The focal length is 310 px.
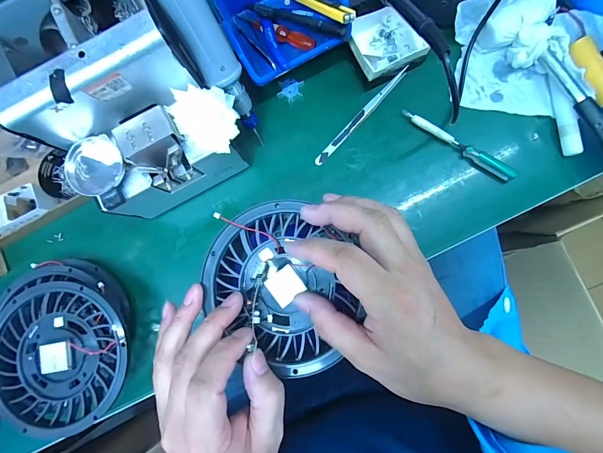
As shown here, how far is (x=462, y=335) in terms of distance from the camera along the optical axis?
21.9 cm

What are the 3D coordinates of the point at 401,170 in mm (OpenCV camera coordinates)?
(106, -59, 325)

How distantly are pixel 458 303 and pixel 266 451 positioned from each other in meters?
0.30

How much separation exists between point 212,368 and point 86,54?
0.22 metres

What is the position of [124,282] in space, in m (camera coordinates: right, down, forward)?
(-0.191, 0.060, 0.340)

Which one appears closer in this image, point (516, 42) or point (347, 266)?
point (347, 266)

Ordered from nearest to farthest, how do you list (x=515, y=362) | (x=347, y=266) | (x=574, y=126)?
(x=347, y=266)
(x=515, y=362)
(x=574, y=126)

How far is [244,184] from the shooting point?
34.3cm

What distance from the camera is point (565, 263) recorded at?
22.04 inches

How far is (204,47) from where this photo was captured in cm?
24.2

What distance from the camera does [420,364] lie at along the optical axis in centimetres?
19.6

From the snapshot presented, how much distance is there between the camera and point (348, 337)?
8.74 inches

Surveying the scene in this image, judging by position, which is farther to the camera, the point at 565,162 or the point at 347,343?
the point at 565,162

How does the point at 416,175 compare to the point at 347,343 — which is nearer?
the point at 347,343

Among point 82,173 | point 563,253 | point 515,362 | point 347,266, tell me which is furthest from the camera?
point 563,253

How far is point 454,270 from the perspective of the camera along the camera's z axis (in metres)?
0.42

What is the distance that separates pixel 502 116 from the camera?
0.32 meters

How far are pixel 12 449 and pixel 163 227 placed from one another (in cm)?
31.3

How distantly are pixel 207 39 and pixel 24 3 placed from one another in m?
0.13

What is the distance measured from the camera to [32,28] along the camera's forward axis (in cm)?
23.8

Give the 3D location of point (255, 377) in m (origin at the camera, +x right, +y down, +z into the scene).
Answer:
(-0.033, 0.108, 0.228)

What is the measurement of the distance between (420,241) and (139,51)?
0.944 ft

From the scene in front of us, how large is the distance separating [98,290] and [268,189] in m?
0.19
